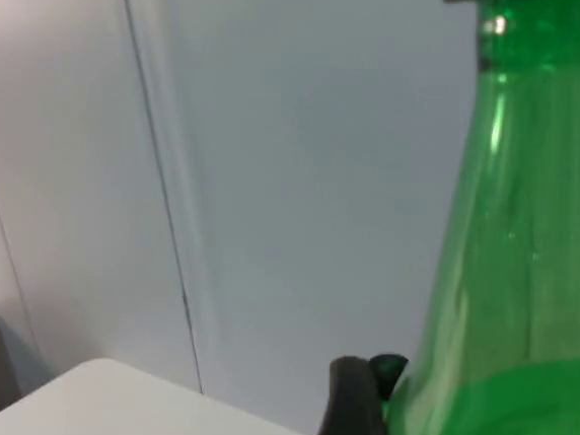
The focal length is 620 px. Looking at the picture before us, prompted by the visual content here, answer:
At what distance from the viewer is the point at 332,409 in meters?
0.09

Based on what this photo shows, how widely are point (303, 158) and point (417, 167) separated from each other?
0.371 ft

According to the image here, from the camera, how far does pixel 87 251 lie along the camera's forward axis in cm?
85.3

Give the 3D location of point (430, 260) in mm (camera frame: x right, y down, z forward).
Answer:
(117, 36, 519)

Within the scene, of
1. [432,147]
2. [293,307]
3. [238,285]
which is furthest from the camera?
[238,285]

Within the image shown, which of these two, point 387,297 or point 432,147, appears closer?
point 432,147

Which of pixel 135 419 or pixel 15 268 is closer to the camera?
pixel 135 419

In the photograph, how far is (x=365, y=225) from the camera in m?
0.55

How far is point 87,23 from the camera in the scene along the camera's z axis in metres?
0.69

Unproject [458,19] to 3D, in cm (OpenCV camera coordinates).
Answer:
(11.9, -14.0, 44.6)

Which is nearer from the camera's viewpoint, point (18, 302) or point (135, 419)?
point (135, 419)

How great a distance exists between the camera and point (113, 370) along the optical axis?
2.909 ft

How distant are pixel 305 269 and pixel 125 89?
29.0 centimetres

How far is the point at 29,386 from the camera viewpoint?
44.51 inches

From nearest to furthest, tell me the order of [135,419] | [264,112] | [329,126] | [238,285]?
[329,126] → [264,112] → [238,285] → [135,419]

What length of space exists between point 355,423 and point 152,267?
707 millimetres

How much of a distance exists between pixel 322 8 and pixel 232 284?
0.31 m

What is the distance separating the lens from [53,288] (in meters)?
0.95

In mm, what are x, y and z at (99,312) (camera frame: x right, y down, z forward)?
(-273, 137, 885)

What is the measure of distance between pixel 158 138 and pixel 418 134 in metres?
0.31

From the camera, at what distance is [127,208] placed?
76.2 cm

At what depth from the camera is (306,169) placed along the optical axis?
1.871 feet

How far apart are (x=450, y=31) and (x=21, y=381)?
1029mm
